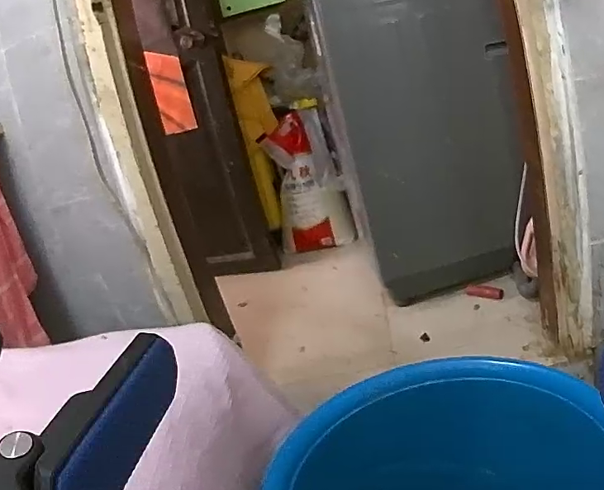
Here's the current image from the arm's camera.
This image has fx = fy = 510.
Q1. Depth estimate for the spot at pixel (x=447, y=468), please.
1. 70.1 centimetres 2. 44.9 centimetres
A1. 2

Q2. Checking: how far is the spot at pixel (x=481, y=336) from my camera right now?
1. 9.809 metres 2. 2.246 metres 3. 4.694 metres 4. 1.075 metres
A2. 4

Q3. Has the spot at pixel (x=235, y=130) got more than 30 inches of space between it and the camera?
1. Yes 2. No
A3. 1

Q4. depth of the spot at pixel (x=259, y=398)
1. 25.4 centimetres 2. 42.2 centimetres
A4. 2

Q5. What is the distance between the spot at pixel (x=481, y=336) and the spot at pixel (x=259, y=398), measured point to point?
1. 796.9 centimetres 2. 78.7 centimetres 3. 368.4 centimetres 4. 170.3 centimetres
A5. 2

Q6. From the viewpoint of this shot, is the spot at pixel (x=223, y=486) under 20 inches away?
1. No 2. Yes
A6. 2

